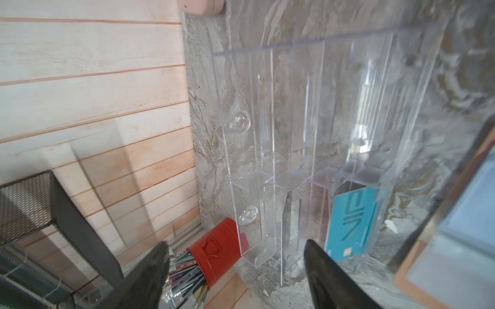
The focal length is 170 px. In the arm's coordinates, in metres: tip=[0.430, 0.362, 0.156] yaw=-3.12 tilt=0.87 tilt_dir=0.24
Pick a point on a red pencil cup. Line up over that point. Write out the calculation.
Red pencil cup: pixel (216, 251)
Spot straight below the gripper: (346, 149)
Error right in the picture ≈ -0.138 m
Error up in the picture ≈ -0.292 m
Picture right, in the arm's axes = (cos(yaw), sin(yaw)) = (cos(-3.12), sin(-3.12)) = (-1.000, -0.022)
Picture up, in the arm's axes = (-sin(yaw), cos(yaw)) = (0.022, -1.000)
Move = error right × picture right + error up × picture up = -0.138 × (-1.000, -0.022) + (-0.292) × (0.022, -1.000) = (0.132, 0.295) m
Target = tip + move = (0.430, 0.362) + (0.132, 0.295) = (0.562, 0.657) m
Length of the move = √(0.132² + 0.295²) = 0.323 m
Lined up already (within 0.02 m)? 0.323 ≥ 0.02, so no
